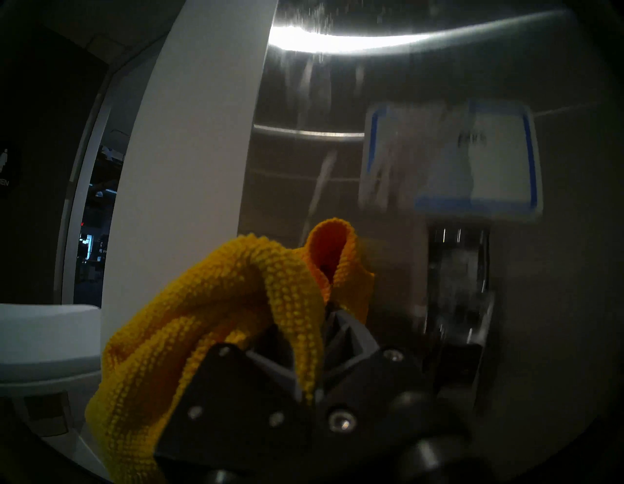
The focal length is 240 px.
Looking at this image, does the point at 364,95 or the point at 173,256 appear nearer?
the point at 364,95

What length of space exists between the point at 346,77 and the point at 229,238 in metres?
0.152

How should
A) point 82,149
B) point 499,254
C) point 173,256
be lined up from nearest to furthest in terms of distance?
point 499,254
point 173,256
point 82,149

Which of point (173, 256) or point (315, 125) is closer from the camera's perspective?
point (315, 125)

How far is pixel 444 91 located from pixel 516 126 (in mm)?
40

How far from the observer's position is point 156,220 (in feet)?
0.858

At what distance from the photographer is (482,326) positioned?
0.296 feet

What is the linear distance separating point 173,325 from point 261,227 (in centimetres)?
8.1

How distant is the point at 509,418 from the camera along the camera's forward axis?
0.078 m

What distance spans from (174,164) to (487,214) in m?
0.298

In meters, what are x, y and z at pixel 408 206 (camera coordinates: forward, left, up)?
(0.109, -0.047, 0.016)

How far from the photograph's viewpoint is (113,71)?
125.8 centimetres

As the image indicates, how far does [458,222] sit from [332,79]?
0.111 meters

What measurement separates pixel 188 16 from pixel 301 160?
47.3 cm

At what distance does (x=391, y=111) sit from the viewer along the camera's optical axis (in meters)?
0.118

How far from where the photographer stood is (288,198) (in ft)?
0.450

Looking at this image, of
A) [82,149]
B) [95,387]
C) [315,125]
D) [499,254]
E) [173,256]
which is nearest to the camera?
[499,254]

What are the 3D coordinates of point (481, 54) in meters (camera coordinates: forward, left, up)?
(0.102, -0.094, 0.101)

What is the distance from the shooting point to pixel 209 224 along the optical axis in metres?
0.221

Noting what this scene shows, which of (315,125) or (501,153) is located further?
(315,125)

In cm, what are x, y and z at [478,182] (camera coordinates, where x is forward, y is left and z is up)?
(9.8, -7.7, 2.6)

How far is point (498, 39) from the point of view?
0.321 feet

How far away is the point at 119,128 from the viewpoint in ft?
8.332
